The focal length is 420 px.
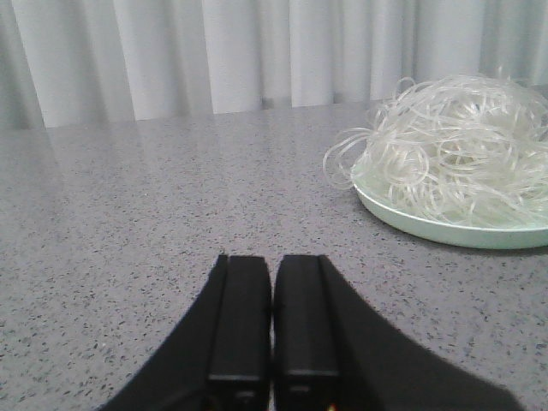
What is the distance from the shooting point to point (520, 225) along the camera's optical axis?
0.951ft

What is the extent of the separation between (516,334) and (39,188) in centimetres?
44.1

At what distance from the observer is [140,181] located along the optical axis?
44.0 centimetres

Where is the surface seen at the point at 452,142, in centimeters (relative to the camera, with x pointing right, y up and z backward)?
(12.8, 3.2, -30.3)

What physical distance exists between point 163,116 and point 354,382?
2.265 feet

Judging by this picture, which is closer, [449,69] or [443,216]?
[443,216]

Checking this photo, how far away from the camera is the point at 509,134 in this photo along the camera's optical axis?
29.0cm

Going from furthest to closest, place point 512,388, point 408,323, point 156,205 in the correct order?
point 156,205
point 408,323
point 512,388

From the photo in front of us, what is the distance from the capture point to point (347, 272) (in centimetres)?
26.2

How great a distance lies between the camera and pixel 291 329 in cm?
8.5

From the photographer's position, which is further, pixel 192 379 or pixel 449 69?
pixel 449 69

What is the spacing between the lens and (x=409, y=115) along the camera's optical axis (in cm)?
32.3

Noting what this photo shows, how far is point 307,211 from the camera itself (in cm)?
34.4

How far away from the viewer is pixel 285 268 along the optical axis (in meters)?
0.11

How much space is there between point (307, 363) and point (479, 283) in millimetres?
201

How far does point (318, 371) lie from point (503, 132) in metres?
0.27

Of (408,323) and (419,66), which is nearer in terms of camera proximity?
(408,323)

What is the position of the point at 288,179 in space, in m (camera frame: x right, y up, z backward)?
(0.014, 0.007, -0.411)

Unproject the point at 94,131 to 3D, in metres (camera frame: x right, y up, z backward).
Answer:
(-0.280, 0.086, -0.657)

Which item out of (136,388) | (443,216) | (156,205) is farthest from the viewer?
(156,205)

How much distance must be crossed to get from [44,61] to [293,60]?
392mm

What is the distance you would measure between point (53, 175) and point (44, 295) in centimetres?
24.9

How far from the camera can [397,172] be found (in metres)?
0.31
